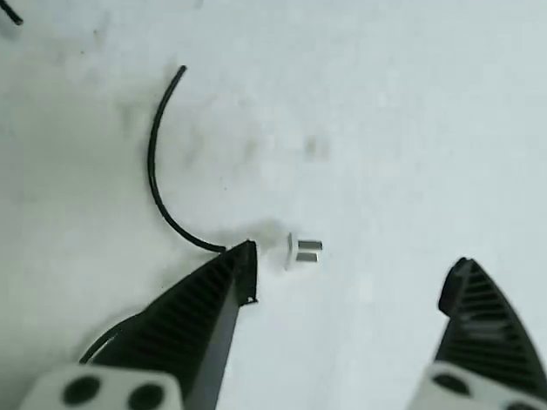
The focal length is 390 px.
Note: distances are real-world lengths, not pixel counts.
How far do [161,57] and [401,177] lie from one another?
158 millimetres

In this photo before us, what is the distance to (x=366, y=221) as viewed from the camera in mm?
236

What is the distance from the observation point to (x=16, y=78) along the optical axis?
0.22 m

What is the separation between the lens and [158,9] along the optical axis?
225mm

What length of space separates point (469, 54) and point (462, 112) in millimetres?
37

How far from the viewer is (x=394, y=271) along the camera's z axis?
0.24 meters

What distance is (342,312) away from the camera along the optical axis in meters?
0.23

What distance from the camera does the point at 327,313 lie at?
0.766 feet

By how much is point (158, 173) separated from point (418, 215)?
15.6 centimetres

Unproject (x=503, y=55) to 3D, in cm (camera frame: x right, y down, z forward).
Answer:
(14.7, -9.6, 24.8)

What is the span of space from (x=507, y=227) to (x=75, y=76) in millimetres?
271

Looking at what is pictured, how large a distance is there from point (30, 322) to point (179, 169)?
114mm

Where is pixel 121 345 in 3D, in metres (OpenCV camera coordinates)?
(-0.033, 0.031, 0.087)

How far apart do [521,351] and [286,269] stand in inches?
6.05

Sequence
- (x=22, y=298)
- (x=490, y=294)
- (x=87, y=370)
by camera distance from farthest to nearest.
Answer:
(x=22, y=298) > (x=490, y=294) > (x=87, y=370)

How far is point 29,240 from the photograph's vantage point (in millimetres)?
215

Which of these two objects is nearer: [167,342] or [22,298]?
[167,342]

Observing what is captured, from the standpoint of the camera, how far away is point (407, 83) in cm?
24.0

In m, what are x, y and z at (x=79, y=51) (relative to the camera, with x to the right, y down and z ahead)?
(-0.107, -0.085, 0.220)

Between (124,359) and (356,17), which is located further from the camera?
(356,17)

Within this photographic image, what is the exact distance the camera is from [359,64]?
0.24 meters

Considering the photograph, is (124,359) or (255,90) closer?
(124,359)

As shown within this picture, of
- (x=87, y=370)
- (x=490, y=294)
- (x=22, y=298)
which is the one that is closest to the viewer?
(x=87, y=370)
